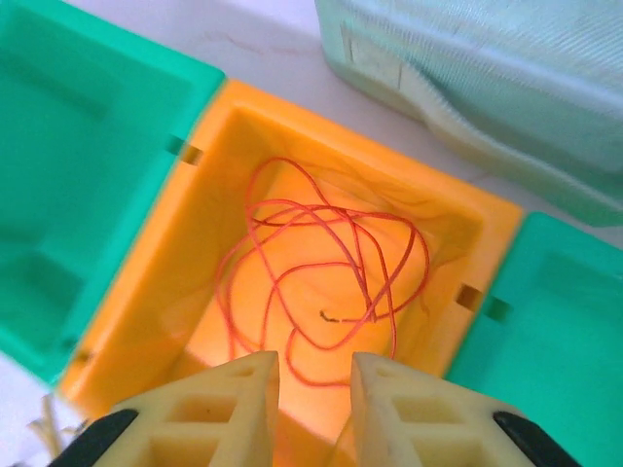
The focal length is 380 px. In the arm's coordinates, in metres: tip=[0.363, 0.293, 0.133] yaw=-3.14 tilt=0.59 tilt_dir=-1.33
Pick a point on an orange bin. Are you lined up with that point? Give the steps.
Orange bin: pixel (159, 330)
Spot straight below the gripper: (346, 319)
Error right in the picture: about -0.086 m
Error up in the picture: about -0.004 m
Picture right, in the arm's axes = (cos(yaw), sin(yaw)) = (cos(-3.14), sin(-3.14)) = (-1.000, -0.002)
Picture up, in the arm's axes = (-sin(yaw), cos(yaw)) = (0.002, -1.000)
Move = error right * picture right + error up * picture up = -0.086 * (-1.000, -0.002) + (-0.004) * (0.002, -1.000) = (0.086, 0.004) m
Goal = tip + move = (0.363, 0.293) + (0.086, 0.004) = (0.449, 0.297) m
Distance to move = sqrt(0.086^2 + 0.004^2) = 0.086 m
Lined up (within 0.02 m)? 0.086 >= 0.02, so no
